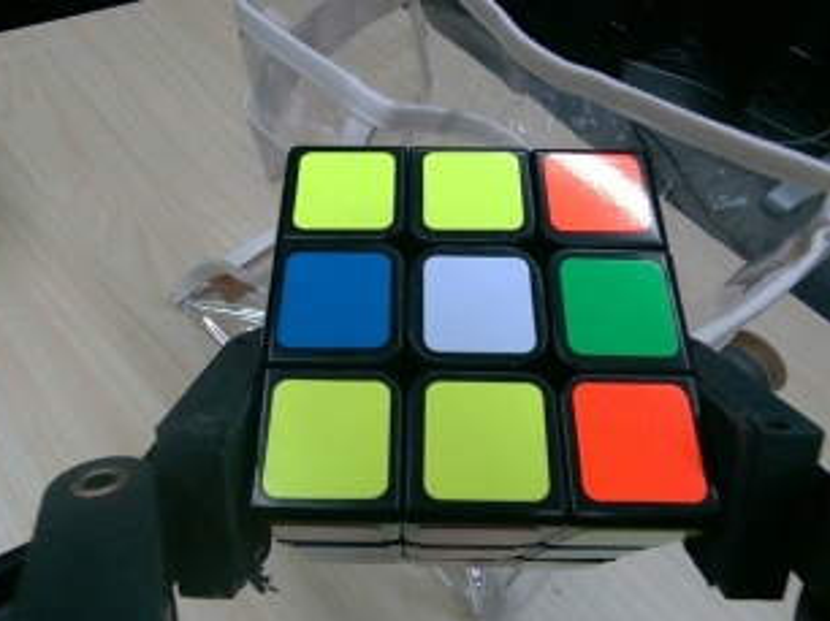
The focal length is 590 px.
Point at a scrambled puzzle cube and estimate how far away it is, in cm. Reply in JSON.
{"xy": [484, 337], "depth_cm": 7.3}
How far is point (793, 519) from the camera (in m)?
0.07
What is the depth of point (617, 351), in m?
0.07
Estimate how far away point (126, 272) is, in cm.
34.8
